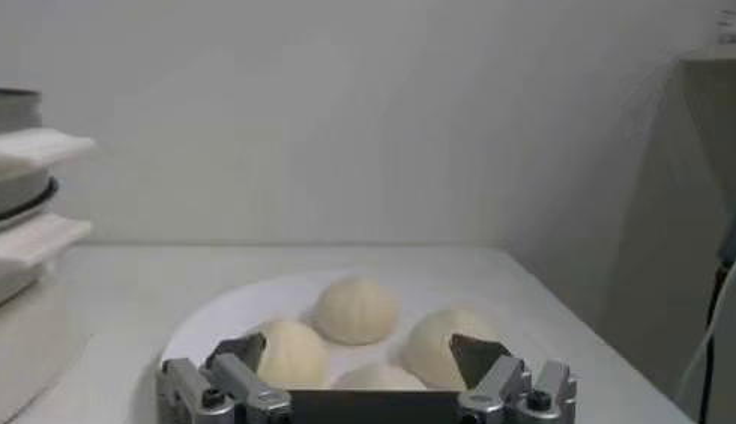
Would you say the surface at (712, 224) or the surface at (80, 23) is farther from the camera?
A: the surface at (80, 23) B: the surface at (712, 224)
B: the surface at (712, 224)
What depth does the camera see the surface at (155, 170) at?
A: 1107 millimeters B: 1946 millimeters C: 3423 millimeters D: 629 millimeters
D: 629 millimeters
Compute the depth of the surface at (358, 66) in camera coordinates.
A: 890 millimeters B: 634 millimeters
B: 634 millimeters
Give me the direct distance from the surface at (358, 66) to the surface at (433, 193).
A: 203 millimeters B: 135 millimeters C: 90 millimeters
A: 203 millimeters
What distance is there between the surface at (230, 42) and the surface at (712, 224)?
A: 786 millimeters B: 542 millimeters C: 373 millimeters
A: 786 millimeters
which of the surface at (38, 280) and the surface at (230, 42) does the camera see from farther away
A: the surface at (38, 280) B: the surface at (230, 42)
B: the surface at (230, 42)
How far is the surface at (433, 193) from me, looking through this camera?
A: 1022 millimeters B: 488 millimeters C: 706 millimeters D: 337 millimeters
C: 706 millimeters
